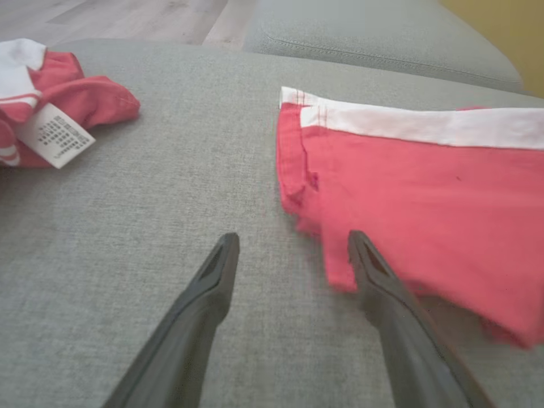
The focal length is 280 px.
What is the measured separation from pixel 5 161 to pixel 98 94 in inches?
2.51

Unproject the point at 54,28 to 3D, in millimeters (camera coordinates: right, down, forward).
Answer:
(-944, -764, 1247)

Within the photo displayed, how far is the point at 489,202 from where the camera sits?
0.14 m

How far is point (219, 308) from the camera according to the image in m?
0.08

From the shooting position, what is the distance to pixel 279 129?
7.41 inches

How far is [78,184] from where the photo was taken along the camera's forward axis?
0.15 m

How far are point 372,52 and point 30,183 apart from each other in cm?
50.2

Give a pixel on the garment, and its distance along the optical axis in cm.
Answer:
[468, 215], 13.6 cm

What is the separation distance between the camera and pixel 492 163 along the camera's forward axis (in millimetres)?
170

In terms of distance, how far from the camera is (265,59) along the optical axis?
30.2 centimetres

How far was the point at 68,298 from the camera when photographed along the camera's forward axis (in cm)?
11.6

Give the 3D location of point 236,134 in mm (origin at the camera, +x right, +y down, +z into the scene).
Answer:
(-24, -47, 191)

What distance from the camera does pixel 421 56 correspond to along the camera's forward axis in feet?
1.55

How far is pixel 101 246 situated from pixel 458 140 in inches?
8.87

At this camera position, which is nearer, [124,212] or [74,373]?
[74,373]

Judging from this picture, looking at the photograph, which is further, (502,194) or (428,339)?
(502,194)

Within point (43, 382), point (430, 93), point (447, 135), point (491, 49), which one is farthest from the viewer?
point (491, 49)

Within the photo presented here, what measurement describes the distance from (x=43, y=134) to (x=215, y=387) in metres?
0.15
